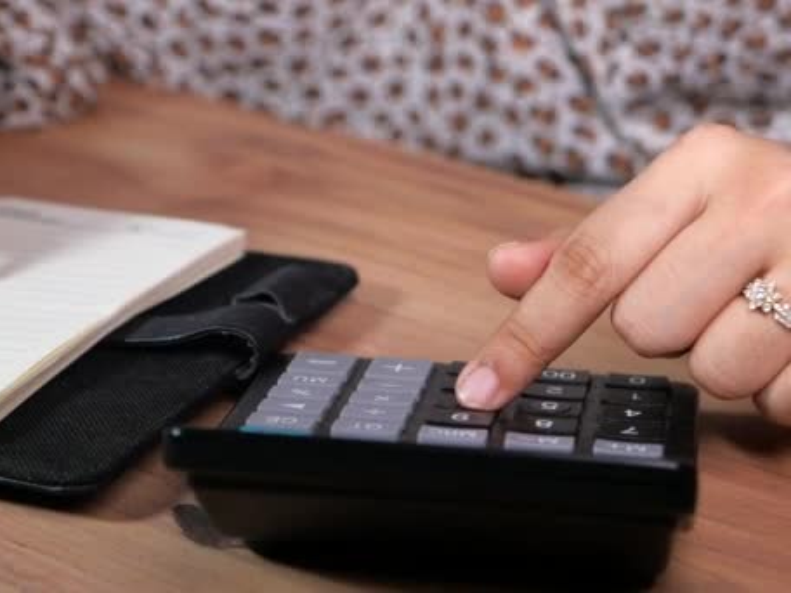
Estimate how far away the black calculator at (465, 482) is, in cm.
53.6
